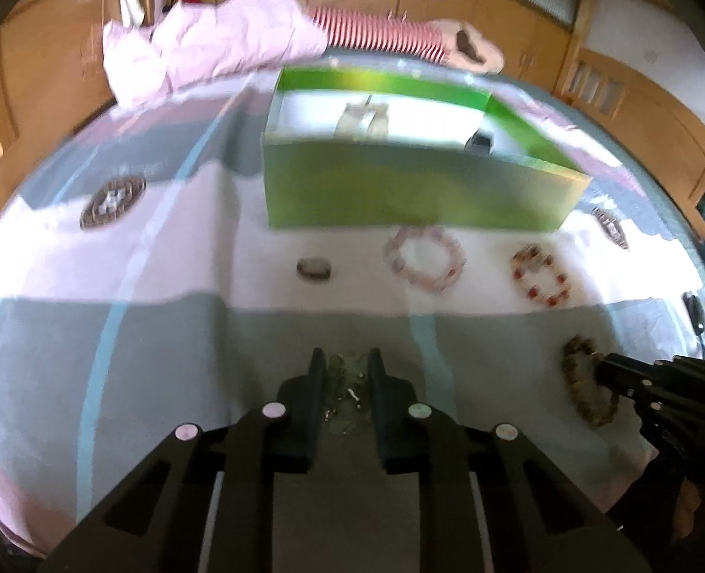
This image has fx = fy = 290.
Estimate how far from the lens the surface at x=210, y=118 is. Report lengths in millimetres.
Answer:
~306mm
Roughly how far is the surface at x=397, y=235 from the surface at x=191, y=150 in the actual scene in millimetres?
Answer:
~243mm
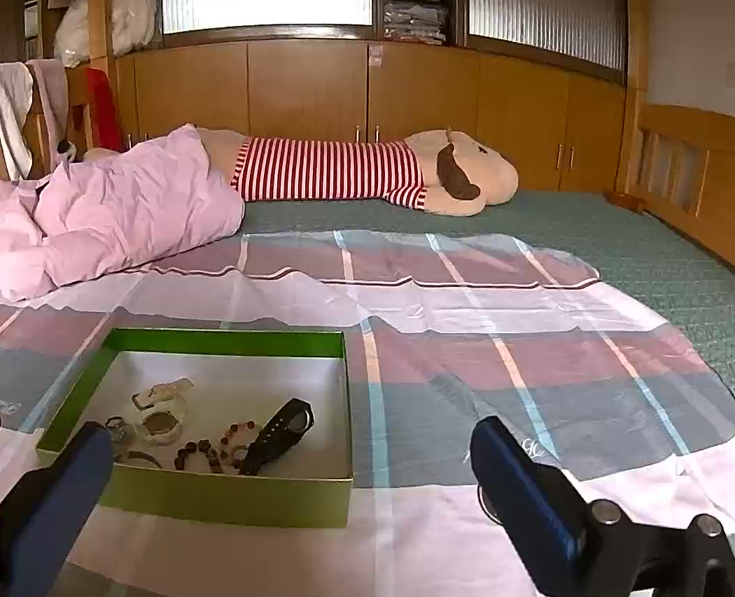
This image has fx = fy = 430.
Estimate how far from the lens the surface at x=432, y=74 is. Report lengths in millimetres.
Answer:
~1279mm
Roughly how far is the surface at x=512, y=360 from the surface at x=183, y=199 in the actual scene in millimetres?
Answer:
~670mm
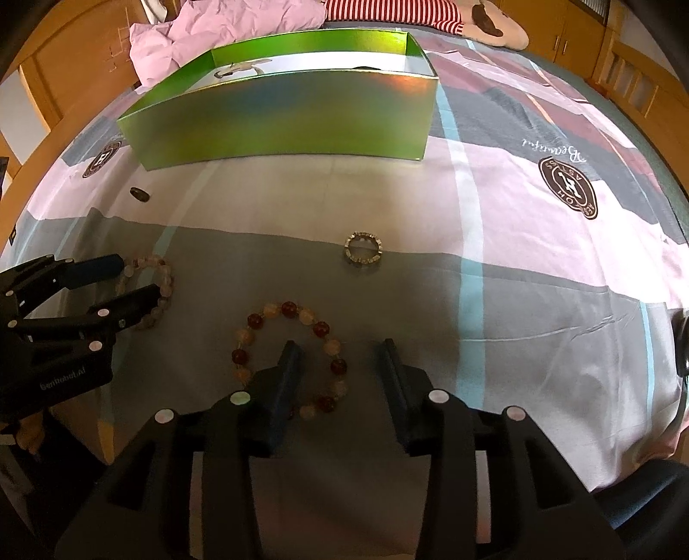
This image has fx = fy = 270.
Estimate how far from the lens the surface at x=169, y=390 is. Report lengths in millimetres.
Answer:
~114mm
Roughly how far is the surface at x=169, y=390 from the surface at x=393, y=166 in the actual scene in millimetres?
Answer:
~208mm
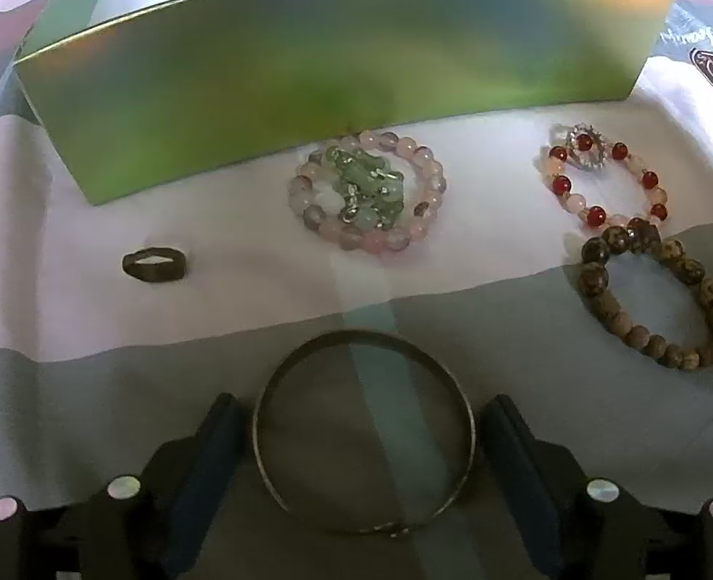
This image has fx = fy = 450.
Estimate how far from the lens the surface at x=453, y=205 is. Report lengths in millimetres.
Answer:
~157mm
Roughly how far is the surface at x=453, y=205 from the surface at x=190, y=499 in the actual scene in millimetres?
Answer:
~127mm
